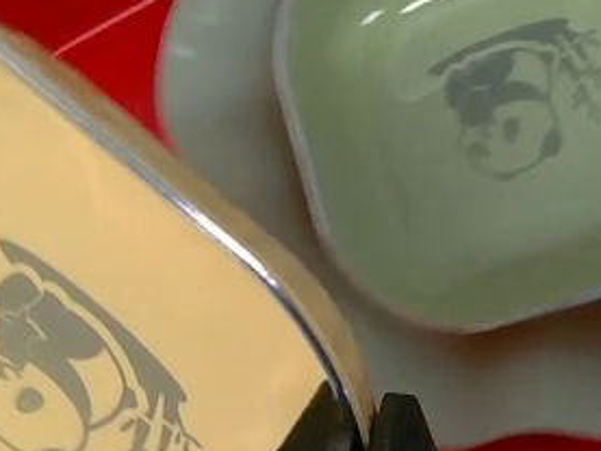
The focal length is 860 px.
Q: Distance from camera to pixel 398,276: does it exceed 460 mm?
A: no
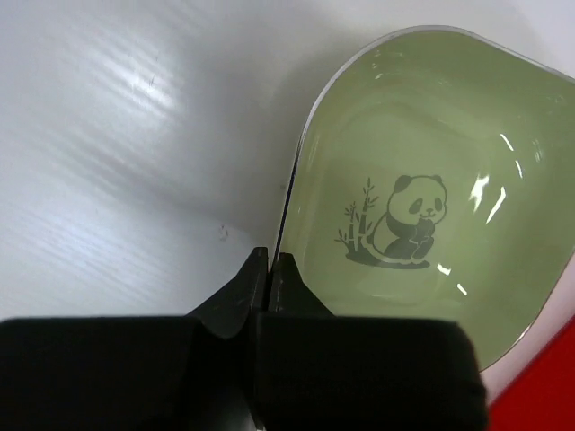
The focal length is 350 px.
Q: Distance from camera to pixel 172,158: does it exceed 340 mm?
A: no
